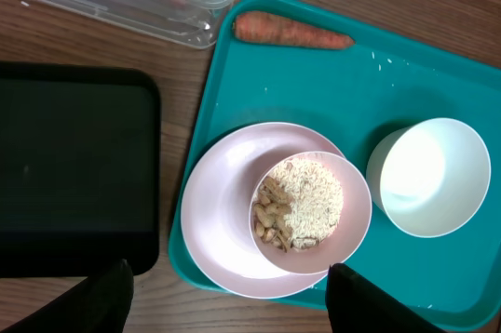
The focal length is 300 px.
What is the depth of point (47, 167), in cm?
29.2
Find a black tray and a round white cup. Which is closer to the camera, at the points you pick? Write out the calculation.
Black tray: at (47, 129), depth ~ 28.7 cm
Round white cup: at (429, 161), depth ~ 33.4 cm
Compare the depths: 28.7 < 33.4
Closer: black tray
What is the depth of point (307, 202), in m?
0.306
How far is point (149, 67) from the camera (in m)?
0.292
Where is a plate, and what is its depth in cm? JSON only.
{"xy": [233, 166], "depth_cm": 30.4}
